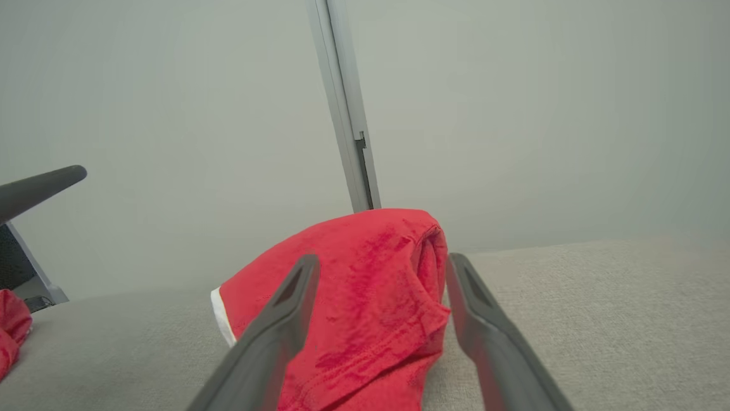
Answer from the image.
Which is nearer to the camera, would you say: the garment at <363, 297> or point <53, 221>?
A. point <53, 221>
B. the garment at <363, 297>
B. the garment at <363, 297>
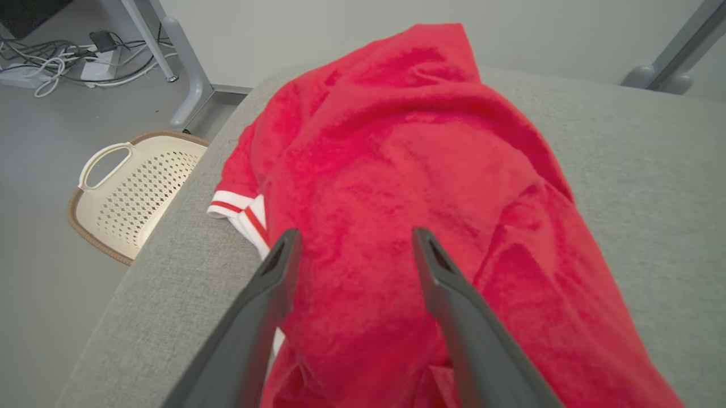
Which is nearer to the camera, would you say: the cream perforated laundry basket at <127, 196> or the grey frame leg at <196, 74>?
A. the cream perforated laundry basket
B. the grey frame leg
A. the cream perforated laundry basket
